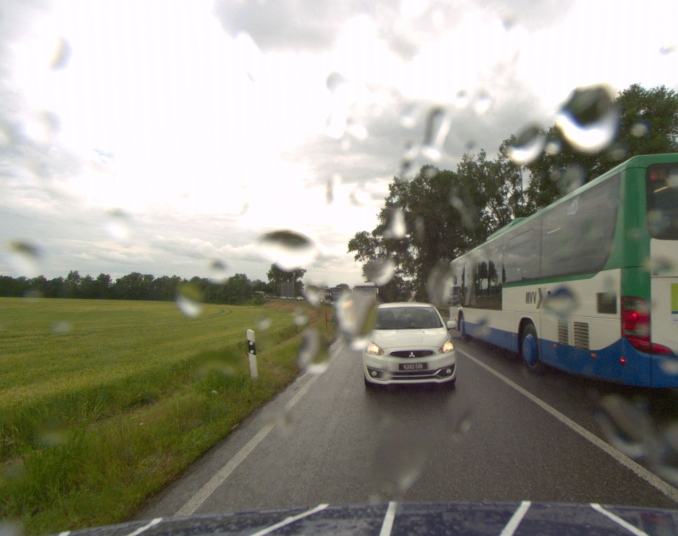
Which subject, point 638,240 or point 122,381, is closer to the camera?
point 638,240

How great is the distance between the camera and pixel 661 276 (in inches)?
137

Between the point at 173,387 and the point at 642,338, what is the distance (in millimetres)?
11252

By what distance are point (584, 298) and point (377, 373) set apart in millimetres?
3236

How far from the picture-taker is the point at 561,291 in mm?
5599

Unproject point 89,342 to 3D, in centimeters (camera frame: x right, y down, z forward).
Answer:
(-1250, 396, 2197)

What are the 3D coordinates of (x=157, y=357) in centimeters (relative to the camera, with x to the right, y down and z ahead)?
(-665, 345, 1572)

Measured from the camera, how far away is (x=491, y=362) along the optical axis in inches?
373

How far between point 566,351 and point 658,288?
7.63ft

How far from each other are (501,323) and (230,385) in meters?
5.93

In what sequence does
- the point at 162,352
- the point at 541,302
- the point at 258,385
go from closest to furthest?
the point at 541,302 → the point at 258,385 → the point at 162,352

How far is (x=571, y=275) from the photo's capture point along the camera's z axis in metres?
5.55

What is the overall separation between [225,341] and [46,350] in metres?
7.26

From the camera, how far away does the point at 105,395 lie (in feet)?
29.7

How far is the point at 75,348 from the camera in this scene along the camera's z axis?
19.3m

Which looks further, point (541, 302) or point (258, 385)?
point (258, 385)

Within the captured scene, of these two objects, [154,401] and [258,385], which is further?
[154,401]

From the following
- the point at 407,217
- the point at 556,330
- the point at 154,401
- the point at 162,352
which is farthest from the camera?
the point at 407,217

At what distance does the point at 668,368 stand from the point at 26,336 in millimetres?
30198

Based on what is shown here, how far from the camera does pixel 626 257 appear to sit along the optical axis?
4.25m

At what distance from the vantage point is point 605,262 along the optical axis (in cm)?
485

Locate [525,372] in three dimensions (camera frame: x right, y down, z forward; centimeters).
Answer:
(416, 230, 802)

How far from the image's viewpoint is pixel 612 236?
7.52m
